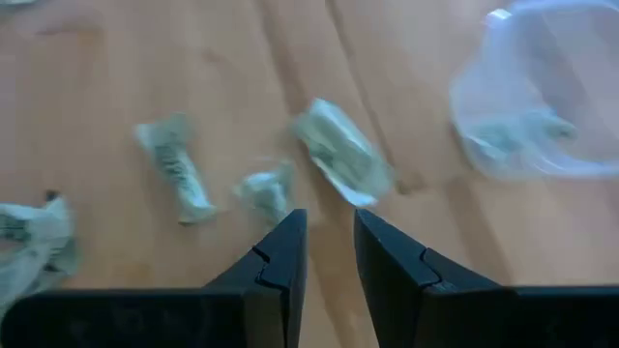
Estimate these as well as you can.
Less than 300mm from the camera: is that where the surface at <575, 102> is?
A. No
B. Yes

B. Yes

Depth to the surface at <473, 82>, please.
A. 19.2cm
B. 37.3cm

A. 19.2cm

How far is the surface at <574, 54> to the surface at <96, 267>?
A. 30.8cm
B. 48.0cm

A. 30.8cm

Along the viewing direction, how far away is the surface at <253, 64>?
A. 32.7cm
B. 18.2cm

B. 18.2cm

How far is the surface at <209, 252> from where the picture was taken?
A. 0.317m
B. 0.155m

B. 0.155m

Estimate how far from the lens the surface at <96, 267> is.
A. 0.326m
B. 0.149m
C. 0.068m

B. 0.149m

